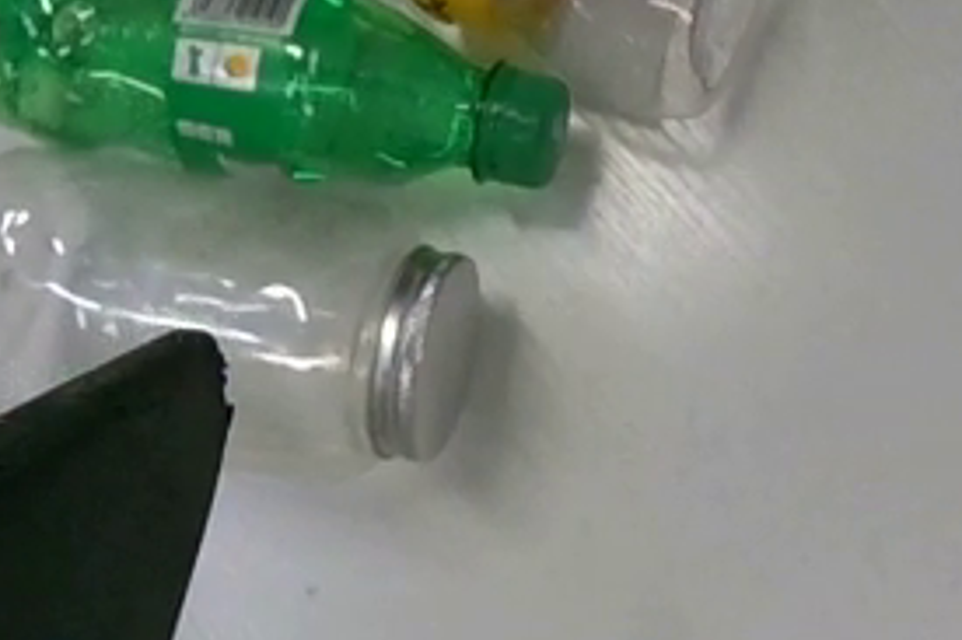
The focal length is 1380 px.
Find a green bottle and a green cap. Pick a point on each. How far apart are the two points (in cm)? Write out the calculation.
Green bottle: pixel (222, 61), depth ≈ 33.7 cm
Green cap: pixel (526, 106), depth ≈ 34.8 cm
Difference in the image plane ≈ 7.5 cm
Depth difference = 34.8 − 33.7 = 1.1 cm
Total distance = √(difference in the image plane² + depth difference²) = √(7.5² + 1.1²) = 7.6 cm
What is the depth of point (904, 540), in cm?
35.8
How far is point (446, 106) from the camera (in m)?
0.351
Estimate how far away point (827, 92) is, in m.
0.383
